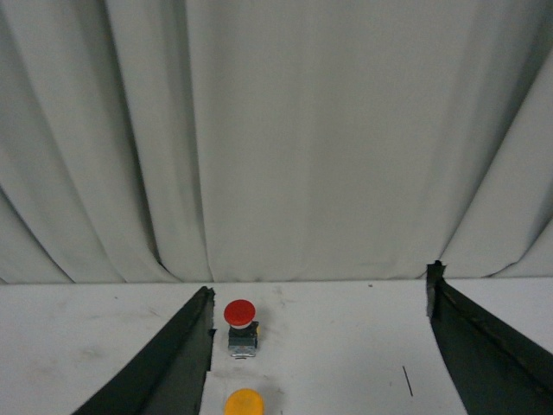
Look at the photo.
Input: If this photo were flipped horizontally, would the red button at <240, 310> appear on the left or right side of the gripper?
Output: right
Input: Which side of the red button at <240, 310> is its near side to the gripper, right or left, as the camera sees it?
Output: right
